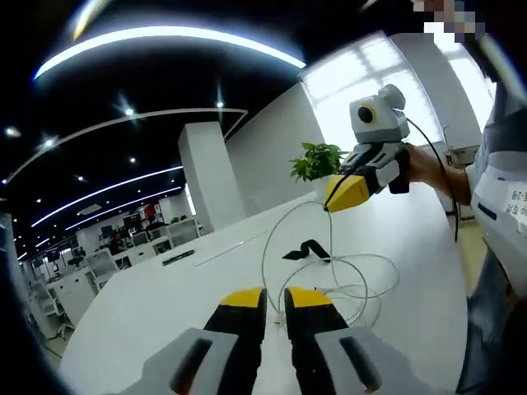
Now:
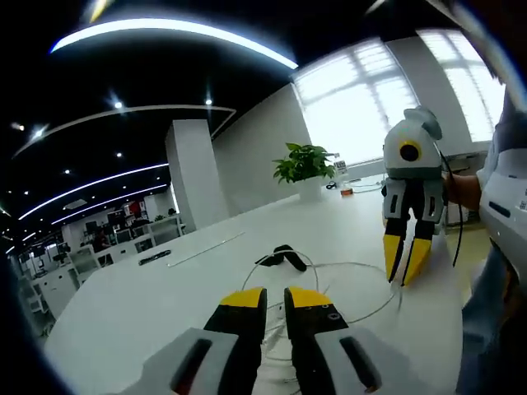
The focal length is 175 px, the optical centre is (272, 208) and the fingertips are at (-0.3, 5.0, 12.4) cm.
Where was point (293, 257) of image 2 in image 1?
[318, 250]
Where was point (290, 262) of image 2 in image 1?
[316, 254]
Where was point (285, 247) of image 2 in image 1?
[311, 241]
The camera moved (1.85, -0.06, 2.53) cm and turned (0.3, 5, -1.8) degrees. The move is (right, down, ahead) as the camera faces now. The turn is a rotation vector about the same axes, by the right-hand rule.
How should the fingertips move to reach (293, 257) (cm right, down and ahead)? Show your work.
Same point in image 1: (318, 250)
Lens distortion: small
Corrected for the turn = (318, 250) rotated by (-0.3, -5, 1.8) degrees = (301, 251)
Shift in x = 301 - 293 = 8 px, too small to triangulate
Depth by eye ≈ 25.9 cm
Right of the camera ≈ 3.3 cm
Down from the camera ≈ 7.5 cm
Offset = (right, down, depth) - fingertips = (3.3, 7.5, 25.9) - (-0.3, 5.0, 12.4) = (3.6, 2.5, 13.5) cm
Would closing now pinch that exact spot? no
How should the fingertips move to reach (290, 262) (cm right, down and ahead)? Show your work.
Same point in image 1: (316, 254)
Lens distortion: small
Corrected for the turn = (316, 254) rotated by (-0.3, -5, 1.8) degrees = (299, 255)
Shift in x = 299 - 290 = 9 px, too small to triangulate
Depth by eye ≈ 25.9 cm
Right of the camera ≈ 2.8 cm
Down from the camera ≈ 8.3 cm
Offset = (right, down, depth) - fingertips = (2.8, 8.3, 25.9) - (-0.3, 5.0, 12.4) = (3.1, 3.3, 13.5) cm
Would closing now pinch that exact spot? no
